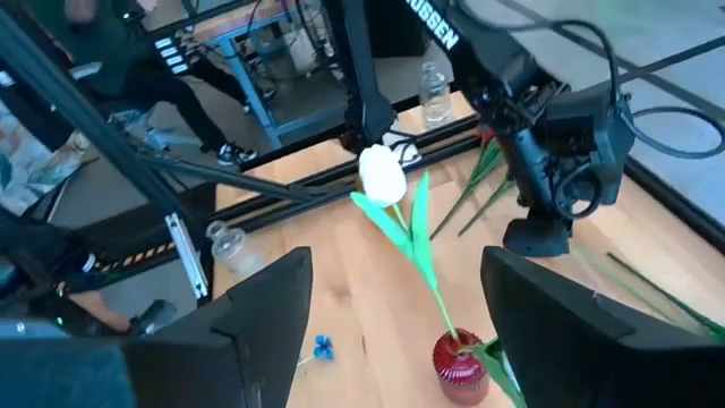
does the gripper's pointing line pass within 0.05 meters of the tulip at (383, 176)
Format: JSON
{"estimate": true}
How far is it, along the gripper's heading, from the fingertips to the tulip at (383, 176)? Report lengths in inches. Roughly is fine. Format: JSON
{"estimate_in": 7}
